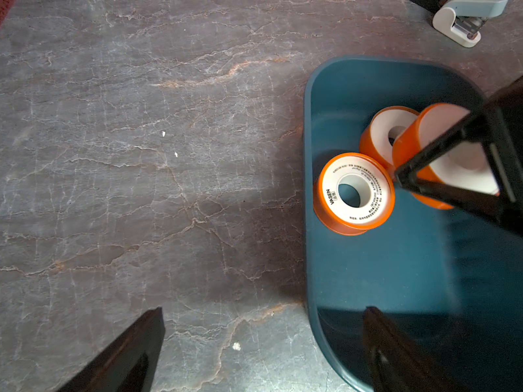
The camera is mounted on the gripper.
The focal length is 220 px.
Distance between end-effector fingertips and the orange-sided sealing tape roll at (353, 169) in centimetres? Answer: Approx. 16.1 centimeters.
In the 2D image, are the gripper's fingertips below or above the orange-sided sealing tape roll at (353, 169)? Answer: Below.
